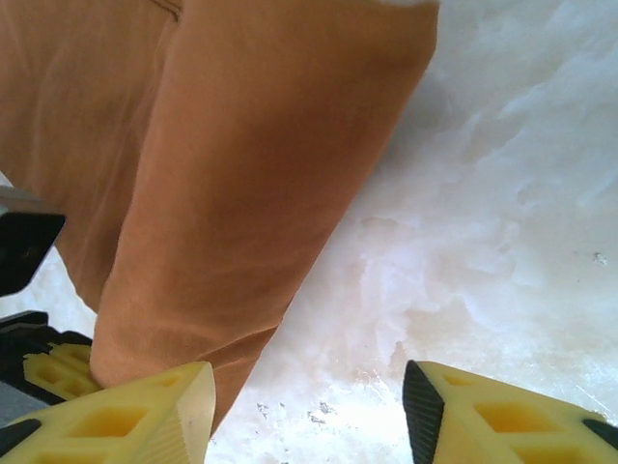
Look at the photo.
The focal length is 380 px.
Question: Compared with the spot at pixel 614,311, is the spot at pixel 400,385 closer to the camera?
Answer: No

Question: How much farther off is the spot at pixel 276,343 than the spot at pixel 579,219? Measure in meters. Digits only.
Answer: 0.078

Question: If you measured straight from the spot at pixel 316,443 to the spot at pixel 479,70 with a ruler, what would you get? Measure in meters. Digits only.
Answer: 0.211

